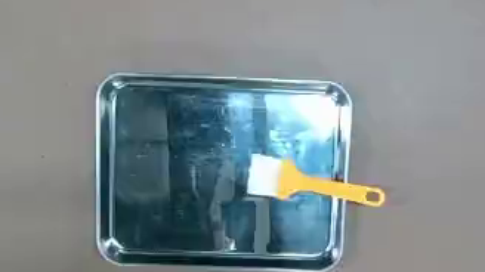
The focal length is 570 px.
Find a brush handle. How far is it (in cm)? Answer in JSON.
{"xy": [352, 192], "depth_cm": 60.9}
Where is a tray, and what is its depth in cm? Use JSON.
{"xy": [178, 135], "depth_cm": 61.6}
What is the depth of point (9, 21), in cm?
59.6
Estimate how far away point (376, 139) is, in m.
0.622
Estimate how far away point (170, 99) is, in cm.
60.9
